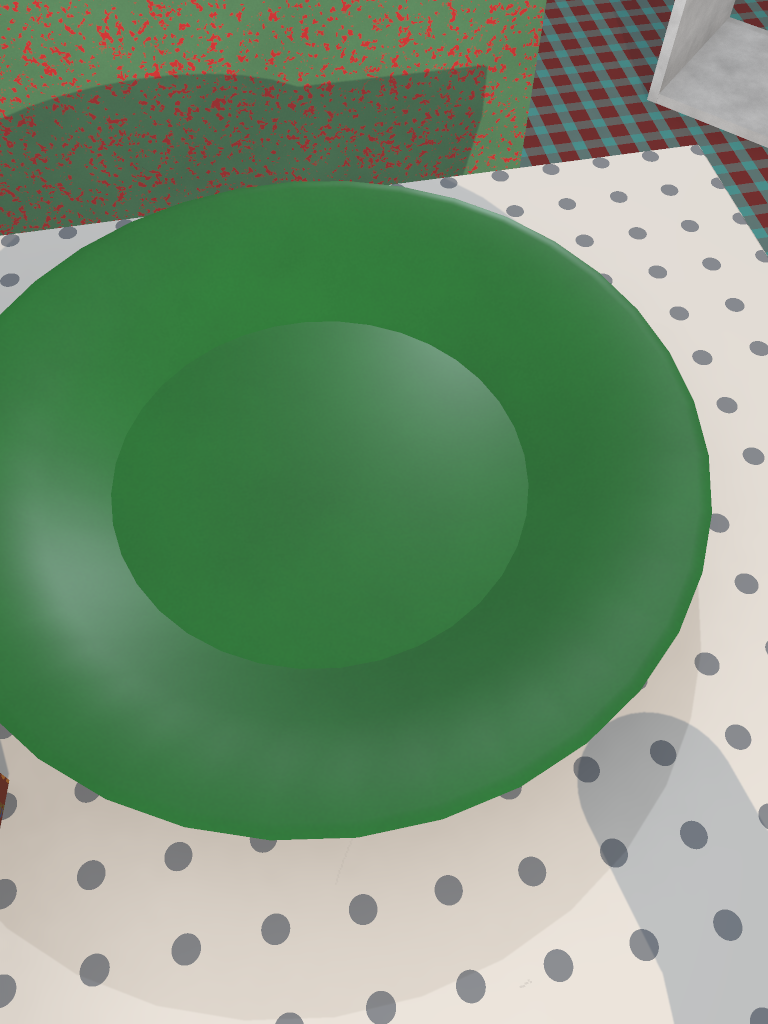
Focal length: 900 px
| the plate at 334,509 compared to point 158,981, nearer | point 158,981 |
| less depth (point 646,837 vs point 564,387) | point 646,837 |
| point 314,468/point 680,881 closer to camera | point 680,881 |
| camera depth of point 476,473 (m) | 0.226 |
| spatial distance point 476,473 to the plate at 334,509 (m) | 0.037 |
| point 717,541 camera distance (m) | 0.221 |
